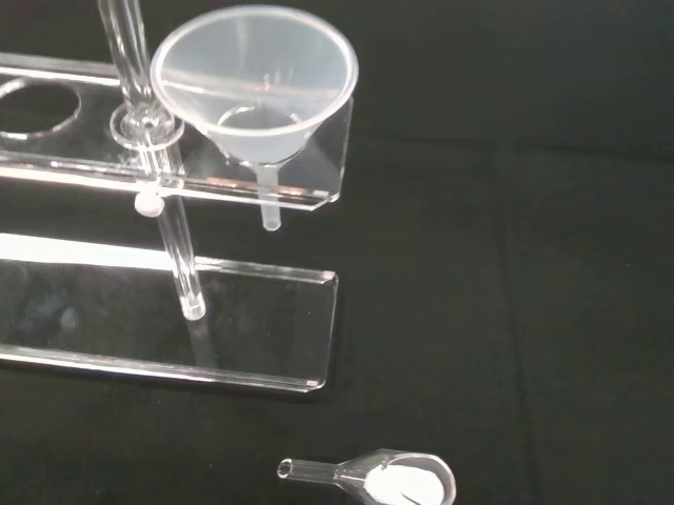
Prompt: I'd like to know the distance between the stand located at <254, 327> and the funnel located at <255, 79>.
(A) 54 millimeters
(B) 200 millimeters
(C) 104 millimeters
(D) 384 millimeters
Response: B

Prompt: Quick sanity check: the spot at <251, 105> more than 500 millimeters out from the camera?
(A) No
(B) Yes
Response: A

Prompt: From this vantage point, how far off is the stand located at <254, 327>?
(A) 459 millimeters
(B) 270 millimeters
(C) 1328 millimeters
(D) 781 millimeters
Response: A

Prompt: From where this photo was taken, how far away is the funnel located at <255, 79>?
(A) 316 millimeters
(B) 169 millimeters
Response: A

